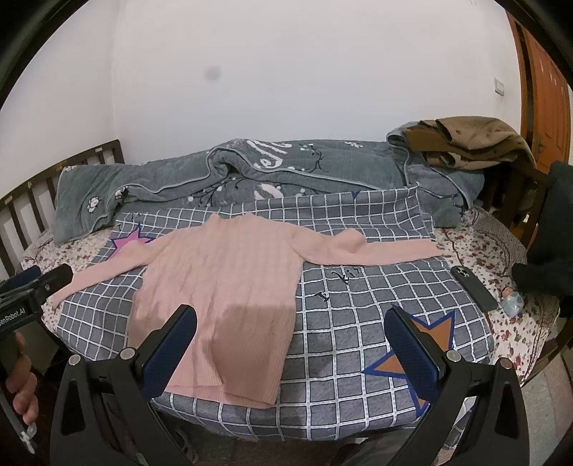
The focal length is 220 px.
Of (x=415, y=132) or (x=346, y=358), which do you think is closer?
(x=346, y=358)

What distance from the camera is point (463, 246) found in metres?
0.508

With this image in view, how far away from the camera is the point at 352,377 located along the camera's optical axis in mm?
266

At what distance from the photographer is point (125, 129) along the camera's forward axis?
91.7cm

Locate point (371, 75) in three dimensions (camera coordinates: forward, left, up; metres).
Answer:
(0.739, -0.369, 0.771)

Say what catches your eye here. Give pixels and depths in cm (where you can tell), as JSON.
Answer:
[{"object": "small pink knitted sweater", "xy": [222, 283], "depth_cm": 40.9}, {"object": "small toy", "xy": [512, 301]}, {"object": "floral bedsheet", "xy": [491, 251]}, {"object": "dark phone", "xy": [472, 288], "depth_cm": 35.0}, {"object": "grey checked sheet", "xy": [358, 333], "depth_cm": 30.9}, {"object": "rumpled grey quilt", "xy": [250, 168], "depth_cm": 67.5}]

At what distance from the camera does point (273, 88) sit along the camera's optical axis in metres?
0.816

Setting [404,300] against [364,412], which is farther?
[404,300]

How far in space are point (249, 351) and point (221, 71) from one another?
1122mm

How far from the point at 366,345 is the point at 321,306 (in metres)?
0.101

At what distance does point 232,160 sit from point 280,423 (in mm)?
693

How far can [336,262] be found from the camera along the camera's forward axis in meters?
0.454

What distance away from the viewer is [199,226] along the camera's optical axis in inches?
24.26

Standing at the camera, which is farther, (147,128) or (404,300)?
(147,128)

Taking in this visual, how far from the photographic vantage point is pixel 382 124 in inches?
33.50

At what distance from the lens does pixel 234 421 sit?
23.3 cm

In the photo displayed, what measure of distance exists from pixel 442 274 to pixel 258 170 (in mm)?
602

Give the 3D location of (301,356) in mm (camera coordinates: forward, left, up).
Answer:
(294, -15, -164)
